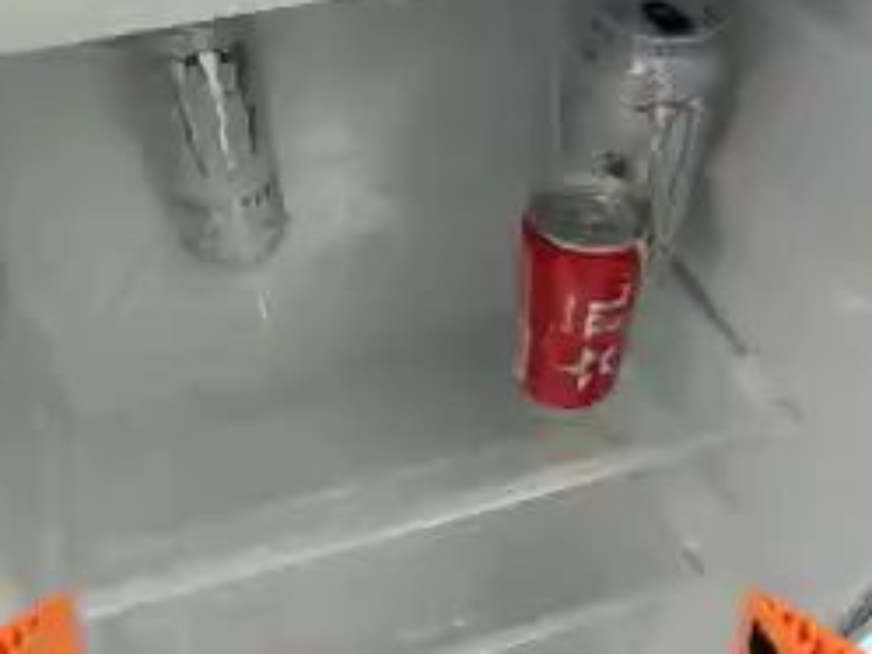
Query: Turning the photo upside down by flipping it top to bottom, on which side would the red can at x=583, y=225 appear, right or left?
Result: right
Query: If a divider were set up midway between the silver can at x=215, y=155 and the red can at x=583, y=225, which compartment would the red can at x=583, y=225 end up in, from the camera's view: right or left?
Result: right
